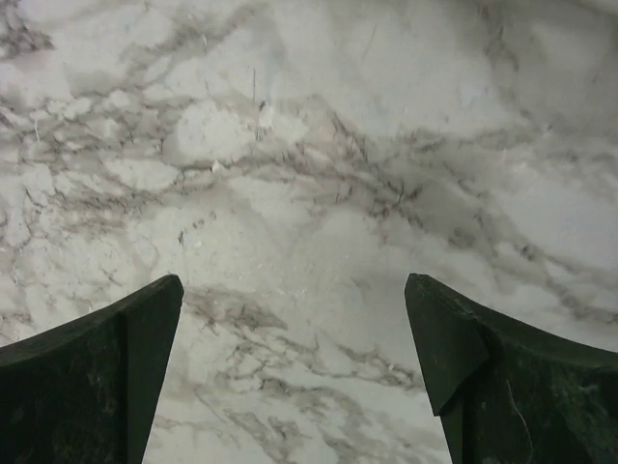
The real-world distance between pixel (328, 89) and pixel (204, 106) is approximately 9.6 centimetres.
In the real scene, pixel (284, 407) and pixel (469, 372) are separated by 23.2 centimetres, point to point.
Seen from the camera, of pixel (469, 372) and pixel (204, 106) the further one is pixel (204, 106).
